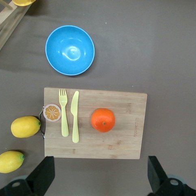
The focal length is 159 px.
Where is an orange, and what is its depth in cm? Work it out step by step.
Location: (102, 120)
Edge pixels: (90, 120), (115, 120)
Size in the image = 115 − 90 = 25 px
Actual size ≈ 7.5 cm
Depth = focal length × actual size ÷ size in the image = 159 × 7.5 ÷ 25 = 47.7 cm
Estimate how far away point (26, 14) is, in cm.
46.2
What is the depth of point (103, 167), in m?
0.577
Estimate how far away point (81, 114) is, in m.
0.517
